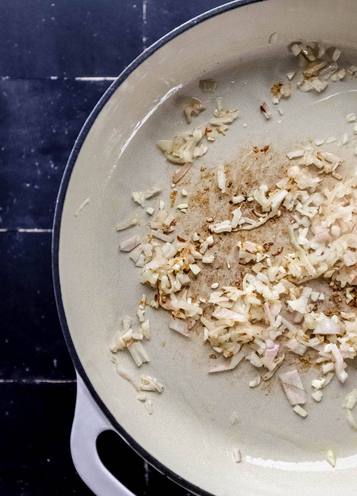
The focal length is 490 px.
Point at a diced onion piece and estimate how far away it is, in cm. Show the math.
Pixel: (293, 387)
Opposite edges: (286, 372), (300, 403)
Size in pixels = √((300 - 286)² + (403 - 372)²) = 34 px
Physical size ≈ 2.2 cm
Distance = focal length × physical size / size in pixels = 490 × 2.2 / 34 = 31.7 cm
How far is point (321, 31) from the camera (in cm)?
31.7
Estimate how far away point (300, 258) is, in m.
0.307
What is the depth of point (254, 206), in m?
0.315
